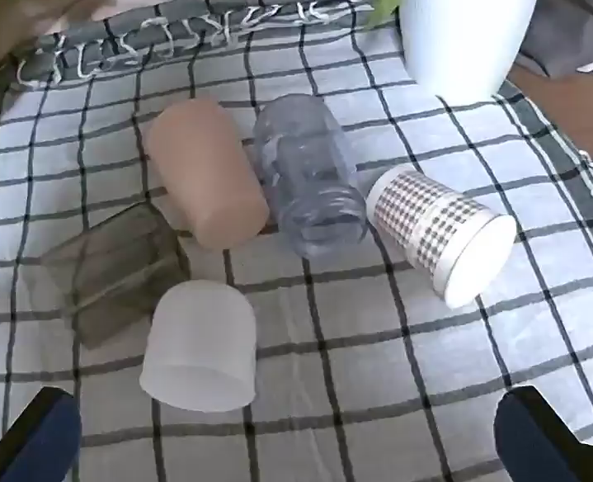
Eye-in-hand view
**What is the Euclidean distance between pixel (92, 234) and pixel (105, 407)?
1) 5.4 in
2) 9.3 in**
1

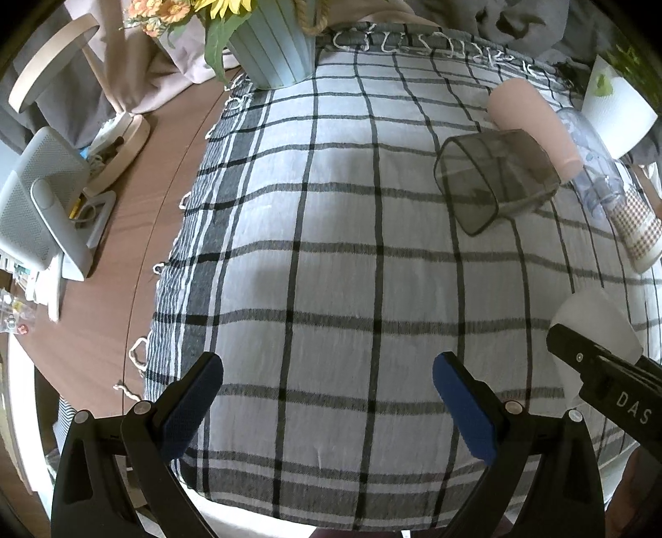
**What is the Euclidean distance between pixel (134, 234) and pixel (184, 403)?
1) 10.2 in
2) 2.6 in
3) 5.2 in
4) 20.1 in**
1

